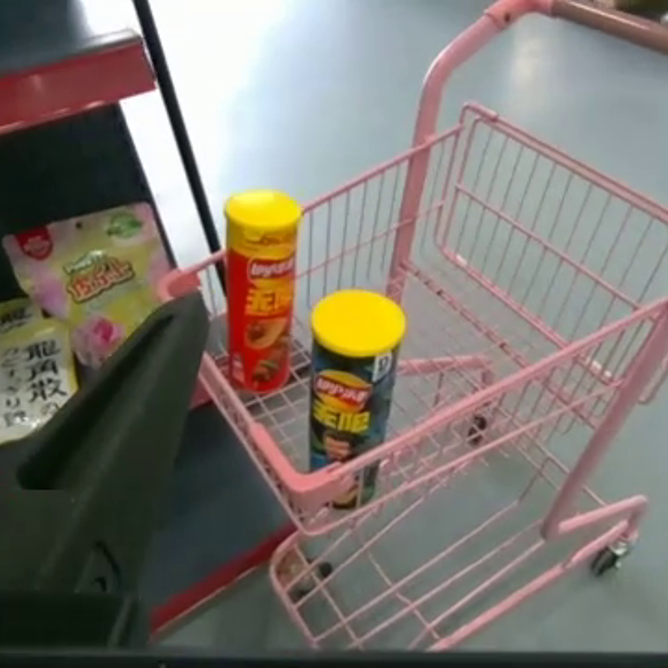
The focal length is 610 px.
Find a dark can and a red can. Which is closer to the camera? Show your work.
Dark can: pixel (353, 388), depth ≈ 43.9 cm
Red can: pixel (260, 288), depth ≈ 56.7 cm
Compare the depths: 43.9 < 56.7
Closer: dark can
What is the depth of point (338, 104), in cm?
242.0
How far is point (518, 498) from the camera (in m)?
1.186
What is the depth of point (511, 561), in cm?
110.0
